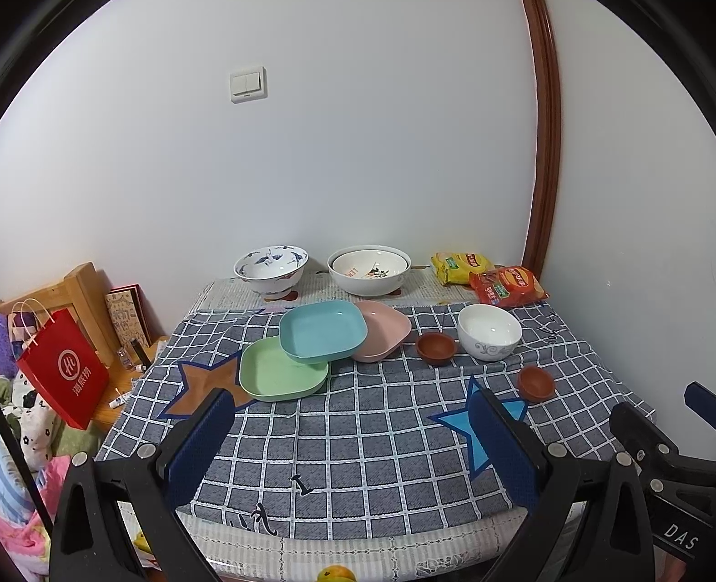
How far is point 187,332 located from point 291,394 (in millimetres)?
327

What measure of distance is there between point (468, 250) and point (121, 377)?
114.0 cm

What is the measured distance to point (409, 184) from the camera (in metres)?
0.68

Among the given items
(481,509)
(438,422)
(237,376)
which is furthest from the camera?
(237,376)

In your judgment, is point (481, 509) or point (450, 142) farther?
point (450, 142)

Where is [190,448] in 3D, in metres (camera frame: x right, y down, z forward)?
(-0.052, 0.048, 0.065)

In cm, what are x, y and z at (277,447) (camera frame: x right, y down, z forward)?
(-10.6, 20.4, 31.7)

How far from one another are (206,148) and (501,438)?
0.78 meters

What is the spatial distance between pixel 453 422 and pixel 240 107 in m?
0.78

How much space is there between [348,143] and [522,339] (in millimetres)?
590

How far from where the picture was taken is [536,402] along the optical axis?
35.5 cm

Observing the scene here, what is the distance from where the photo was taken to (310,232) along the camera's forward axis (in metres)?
0.72

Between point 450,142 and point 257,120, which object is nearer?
point 257,120

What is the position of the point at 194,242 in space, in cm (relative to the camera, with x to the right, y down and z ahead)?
(-45.8, -14.5, 68.9)

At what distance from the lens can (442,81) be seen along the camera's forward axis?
543 mm

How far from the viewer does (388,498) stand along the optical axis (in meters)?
0.26

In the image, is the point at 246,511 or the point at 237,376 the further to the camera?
the point at 237,376

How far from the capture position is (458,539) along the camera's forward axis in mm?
205

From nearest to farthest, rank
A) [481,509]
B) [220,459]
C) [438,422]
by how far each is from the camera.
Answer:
[481,509] < [220,459] < [438,422]

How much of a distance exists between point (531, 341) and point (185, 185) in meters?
0.91

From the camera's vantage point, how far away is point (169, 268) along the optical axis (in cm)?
71.2

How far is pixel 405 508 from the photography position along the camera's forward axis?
0.25 m

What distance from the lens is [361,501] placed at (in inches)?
10.11
